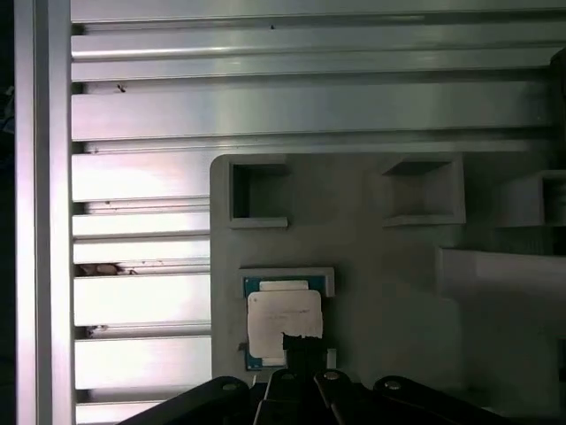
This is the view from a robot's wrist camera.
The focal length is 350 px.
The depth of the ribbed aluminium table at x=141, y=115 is 9.0 inches.
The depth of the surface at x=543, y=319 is 5.3 inches.
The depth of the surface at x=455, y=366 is 8.5 inches.
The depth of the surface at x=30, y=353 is 8.6 inches.
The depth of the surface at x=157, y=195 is 8.9 inches.
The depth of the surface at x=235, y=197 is 7.4 inches.
